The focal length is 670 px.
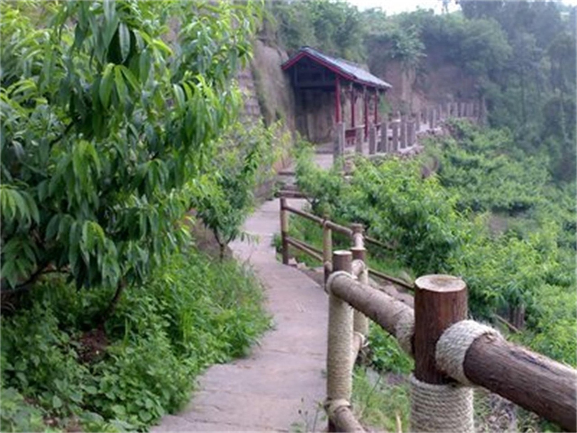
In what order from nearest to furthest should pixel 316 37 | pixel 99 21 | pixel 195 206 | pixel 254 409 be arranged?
1. pixel 99 21
2. pixel 254 409
3. pixel 195 206
4. pixel 316 37

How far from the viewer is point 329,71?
1609 centimetres

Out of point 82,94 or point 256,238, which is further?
point 256,238

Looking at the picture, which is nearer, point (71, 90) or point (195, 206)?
point (71, 90)

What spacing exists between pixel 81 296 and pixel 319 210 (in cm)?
610

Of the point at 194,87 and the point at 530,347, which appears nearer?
the point at 194,87

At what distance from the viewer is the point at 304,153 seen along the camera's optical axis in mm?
10445

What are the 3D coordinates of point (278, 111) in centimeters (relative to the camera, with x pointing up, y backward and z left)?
(234, -1490, 23)

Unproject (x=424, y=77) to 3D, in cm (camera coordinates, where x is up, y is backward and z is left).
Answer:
(589, -2834, -578)

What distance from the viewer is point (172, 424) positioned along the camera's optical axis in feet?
9.85

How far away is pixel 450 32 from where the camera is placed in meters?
27.5

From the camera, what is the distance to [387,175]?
7.68m

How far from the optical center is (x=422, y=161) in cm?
1495

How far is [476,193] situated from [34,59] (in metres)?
15.3

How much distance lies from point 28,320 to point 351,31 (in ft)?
60.1

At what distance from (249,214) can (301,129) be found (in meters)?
10.9

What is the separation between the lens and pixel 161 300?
13.5 feet

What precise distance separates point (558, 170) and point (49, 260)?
23.6 metres

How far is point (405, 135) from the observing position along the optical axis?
16.6 metres

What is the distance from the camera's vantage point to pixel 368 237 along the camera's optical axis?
7.44 meters

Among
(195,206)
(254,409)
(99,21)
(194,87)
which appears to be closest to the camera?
(99,21)

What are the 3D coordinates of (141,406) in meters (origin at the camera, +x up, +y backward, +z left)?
(-0.85, -3.00, 0.66)

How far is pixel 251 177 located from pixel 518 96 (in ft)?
79.8
